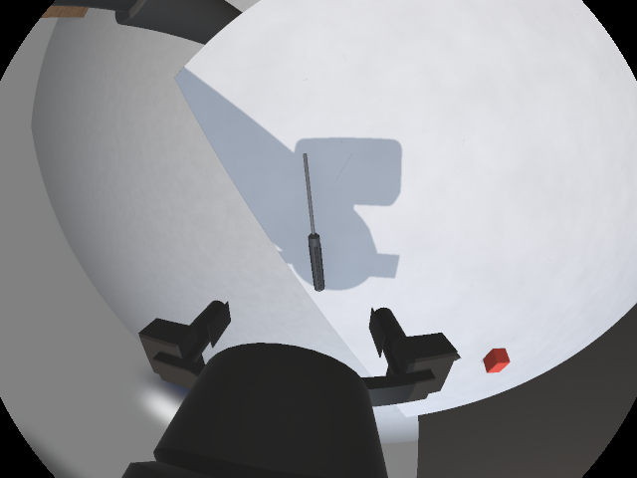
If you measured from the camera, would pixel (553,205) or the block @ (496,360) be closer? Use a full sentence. In this photo, of pixel (553,205) and the block @ (496,360), the one closer to the camera is pixel (553,205).
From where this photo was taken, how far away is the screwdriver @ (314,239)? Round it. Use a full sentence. Seen from the camera, the screwdriver @ (314,239) lies at a depth of 0.19 meters.
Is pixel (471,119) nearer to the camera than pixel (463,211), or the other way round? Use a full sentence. Between pixel (471,119) and pixel (463,211), the nearer to the camera turns out to be pixel (471,119).
